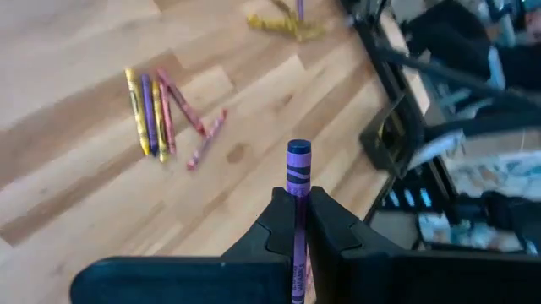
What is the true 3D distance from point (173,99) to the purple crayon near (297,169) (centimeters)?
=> 27.1 cm
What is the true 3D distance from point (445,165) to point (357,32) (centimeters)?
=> 40.6 cm
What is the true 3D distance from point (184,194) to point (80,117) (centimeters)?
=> 13.0 cm
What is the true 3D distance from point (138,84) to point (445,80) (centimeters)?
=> 54.5 cm
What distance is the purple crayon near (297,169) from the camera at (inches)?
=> 3.7 in
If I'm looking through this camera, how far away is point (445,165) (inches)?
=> 27.4 in
